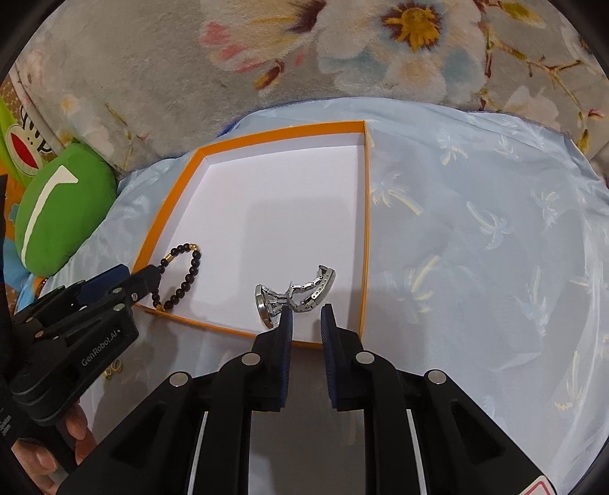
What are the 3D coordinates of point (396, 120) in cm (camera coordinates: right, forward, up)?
(10.2, 22.0, 15.3)

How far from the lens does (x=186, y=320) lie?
16.7 centimetres

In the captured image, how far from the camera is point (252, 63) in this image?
22.5 cm

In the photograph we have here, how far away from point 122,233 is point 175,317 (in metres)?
0.21

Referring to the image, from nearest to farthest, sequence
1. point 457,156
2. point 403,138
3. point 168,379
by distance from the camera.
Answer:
1. point 168,379
2. point 457,156
3. point 403,138

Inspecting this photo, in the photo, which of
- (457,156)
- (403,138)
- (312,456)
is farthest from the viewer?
(403,138)

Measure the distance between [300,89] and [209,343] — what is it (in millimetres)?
315

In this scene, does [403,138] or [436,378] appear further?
[403,138]

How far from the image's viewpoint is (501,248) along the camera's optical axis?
0.14 metres

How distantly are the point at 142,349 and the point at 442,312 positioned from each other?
24.5 cm

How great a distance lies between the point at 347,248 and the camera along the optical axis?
18.0 centimetres

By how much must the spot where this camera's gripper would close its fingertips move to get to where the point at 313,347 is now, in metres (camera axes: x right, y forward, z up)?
(0.004, 0.011, -0.020)

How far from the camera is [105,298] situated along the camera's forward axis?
0.310 ft

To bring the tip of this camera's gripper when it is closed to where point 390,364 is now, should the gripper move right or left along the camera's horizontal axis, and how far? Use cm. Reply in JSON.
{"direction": "right", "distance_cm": 2.8}

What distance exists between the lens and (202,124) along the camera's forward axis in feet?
1.03

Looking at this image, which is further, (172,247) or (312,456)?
(172,247)

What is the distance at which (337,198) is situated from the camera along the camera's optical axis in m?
0.20

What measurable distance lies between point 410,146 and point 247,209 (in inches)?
7.01

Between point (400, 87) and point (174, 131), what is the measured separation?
358 millimetres

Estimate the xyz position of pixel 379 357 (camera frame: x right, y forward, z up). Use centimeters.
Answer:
(2.7, 7.7, -3.7)

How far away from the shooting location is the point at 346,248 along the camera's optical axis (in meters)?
0.18

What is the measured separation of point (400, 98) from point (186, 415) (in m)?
0.35

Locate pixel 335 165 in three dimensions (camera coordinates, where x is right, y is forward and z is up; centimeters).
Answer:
(3.0, 22.0, 9.0)

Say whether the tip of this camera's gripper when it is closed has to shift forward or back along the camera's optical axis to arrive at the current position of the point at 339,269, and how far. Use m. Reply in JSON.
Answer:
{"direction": "forward", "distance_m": 0.044}

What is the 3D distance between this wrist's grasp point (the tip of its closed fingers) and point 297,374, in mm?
38

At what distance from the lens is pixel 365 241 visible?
0.17 meters

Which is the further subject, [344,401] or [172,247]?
[172,247]
